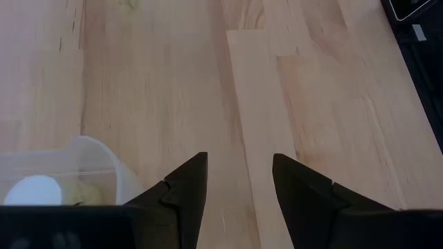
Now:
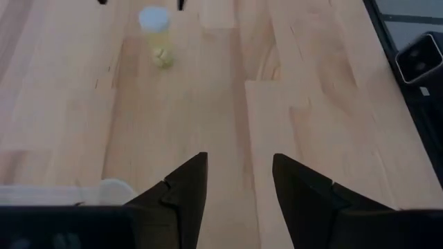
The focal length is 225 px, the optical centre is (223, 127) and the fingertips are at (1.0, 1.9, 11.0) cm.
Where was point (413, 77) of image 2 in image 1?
[407, 13]
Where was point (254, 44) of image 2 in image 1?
out of view
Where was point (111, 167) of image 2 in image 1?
[88, 130]
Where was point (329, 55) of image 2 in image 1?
out of view
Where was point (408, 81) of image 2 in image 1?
[400, 19]
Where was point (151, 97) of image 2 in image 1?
[124, 54]
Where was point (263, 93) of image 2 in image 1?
[247, 43]
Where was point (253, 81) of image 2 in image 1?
[236, 31]
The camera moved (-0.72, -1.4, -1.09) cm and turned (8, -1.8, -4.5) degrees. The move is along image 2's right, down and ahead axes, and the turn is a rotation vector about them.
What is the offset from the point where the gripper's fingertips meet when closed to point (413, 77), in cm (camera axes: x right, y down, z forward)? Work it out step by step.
Same point in image 1: (407, 13)
Lens distortion: small
With the camera's turn undone = (407, 13) rotated by (-8, 1.8, 4.5) degrees = (416, 62)
Disparity in y = 62 - 77 = -15 px
Pixels from centre = 62 - 127 = -65 px
Depth = (focal length * move down - pixels from centre * move ahead) / disparity = (225 * (-1.4) - (-65) * (-1.09)) / (-15) = (-315 - 70.85) / (-15) = -385.85 / (-15) = 25.7 cm
Right of the camera: about 22.1 cm
Down from the camera: about -5.8 cm
Offset = (right, down, depth) - fingertips = (22.1, -5.8, 25.7) - (1.0, 1.9, 11.0) = (21.1, -7.7, 14.7) cm
If I closed now, would that point be between the fingertips? no
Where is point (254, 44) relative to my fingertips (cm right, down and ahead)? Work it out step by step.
Same point in image 1: out of view, so can't triangulate
Depth: about 27.6 cm
Right of the camera = (x - centre x) * depth / focal length = (254 - 223) * 27.6 / 225 = 3.8 cm
Down from the camera = (y - centre y) * depth / focal length = (44 - 127) * 27.6 / 225 = -10.2 cm
Offset = (right, down, depth) - fingertips = (3.8, -10.2, 27.6) - (1.0, 1.9, 11.0) = (2.8, -12.1, 16.6) cm
If I closed now, would that point be between the fingertips? no
